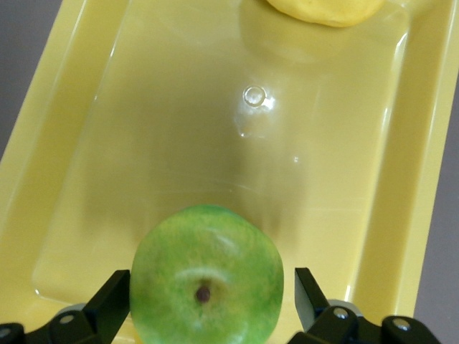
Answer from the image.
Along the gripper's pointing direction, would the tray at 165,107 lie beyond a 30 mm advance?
yes
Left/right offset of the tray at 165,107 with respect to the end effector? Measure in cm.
left 3.5 cm
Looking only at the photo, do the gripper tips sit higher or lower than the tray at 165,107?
lower
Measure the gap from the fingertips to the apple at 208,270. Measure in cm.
4.7 cm
